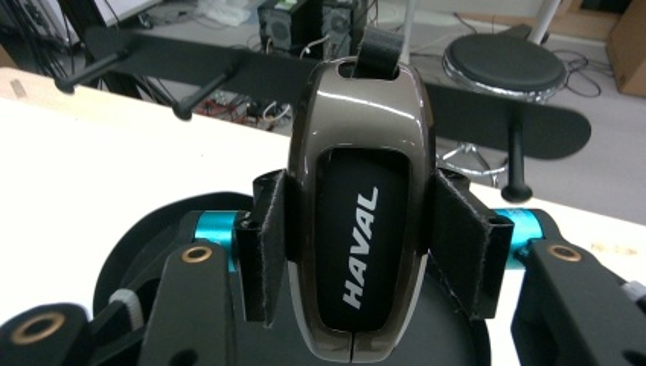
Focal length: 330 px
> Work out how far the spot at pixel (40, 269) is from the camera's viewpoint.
29.1 centimetres.
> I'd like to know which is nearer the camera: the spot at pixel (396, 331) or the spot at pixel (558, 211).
The spot at pixel (396, 331).
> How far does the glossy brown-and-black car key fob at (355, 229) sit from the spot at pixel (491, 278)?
3.5 centimetres.
